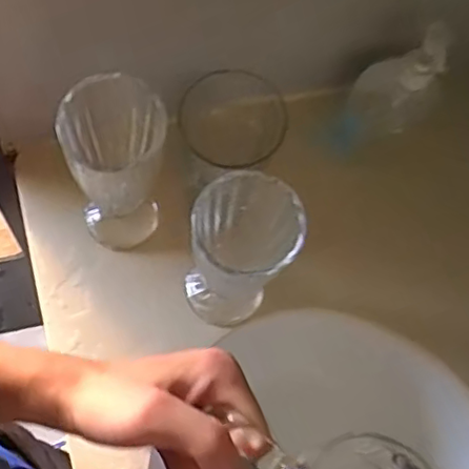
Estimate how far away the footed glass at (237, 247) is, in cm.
54.1
